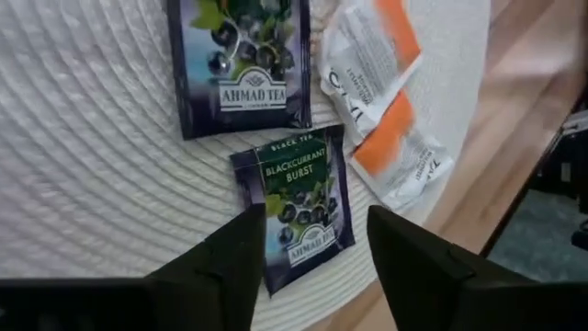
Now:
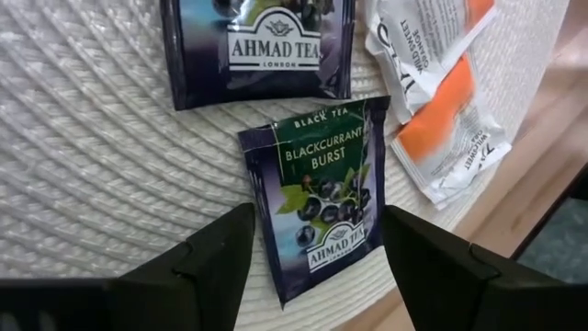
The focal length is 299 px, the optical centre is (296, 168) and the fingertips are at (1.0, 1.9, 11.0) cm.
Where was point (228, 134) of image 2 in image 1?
[220, 157]
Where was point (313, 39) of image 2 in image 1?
[280, 87]
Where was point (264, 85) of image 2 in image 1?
[246, 120]
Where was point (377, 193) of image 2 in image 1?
[342, 201]
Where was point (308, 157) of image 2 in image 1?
[283, 173]
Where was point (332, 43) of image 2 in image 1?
[294, 88]
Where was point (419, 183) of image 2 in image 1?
[377, 193]
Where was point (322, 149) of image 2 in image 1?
[294, 166]
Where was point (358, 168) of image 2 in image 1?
[325, 181]
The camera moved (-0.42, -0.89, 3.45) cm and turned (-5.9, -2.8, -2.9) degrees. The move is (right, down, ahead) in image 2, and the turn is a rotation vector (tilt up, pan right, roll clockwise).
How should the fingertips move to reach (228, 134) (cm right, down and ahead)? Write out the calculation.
Match in image 1: (220, 157)
Lens distortion: small
With the camera's turn undone = (220, 157) rotated by (5.9, 2.8, 2.9) degrees = (236, 123)
Shift in y = 123 - 134 = -11 px
Pixels from centre = 123 - 168 = -45 px
Depth = (focal length * move down - pixels from centre * move ahead) / shift = (299 * (-0.89) - (-45) * 3.45) / (-11) = (-266.11 - (-155.25)) / (-11) = -110.86 / (-11) = 10.1 cm
Right of the camera = (x - centre x) * depth / focal length = (228 - 296) * 10.1 / 299 = -2.3 cm
Down from the camera = (y - centre y) * depth / focal length = (134 - 168) * 10.1 / 299 = -1.1 cm
Offset = (right, down, depth) - fingertips = (-2.3, -1.1, 10.1) - (1.0, 1.9, 11.0) = (-3.3, -3.0, -0.9) cm
Would closing now pinch that exact spot? no
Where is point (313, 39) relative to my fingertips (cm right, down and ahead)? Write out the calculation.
Match in image 1: (280, 87)
Lens distortion: small
With the camera's turn undone = (280, 87) rotated by (5.9, 2.8, 2.9) degrees = (299, 53)
Shift in x = 299 - 313 = -14 px
Pixels from centre = 299 - 296 = 3 px
Depth = (focal length * move right - pixels from centre * move ahead) / shift = (299 * (-0.42) - 3 * 3.45) / (-14) = (-125.58 - 10.35) / (-14) = -135.93 / (-14) = 9.7 cm
Right of the camera = (x - centre x) * depth / focal length = (313 - 296) * 9.7 / 299 = 0.6 cm
Down from the camera = (y - centre y) * depth / focal length = (39 - 168) * 9.7 / 299 = -4.2 cm
Offset = (right, down, depth) - fingertips = (0.6, -4.2, 9.7) - (1.0, 1.9, 11.0) = (-0.4, -6.1, -1.3) cm
Would closing now pinch that exact spot? no
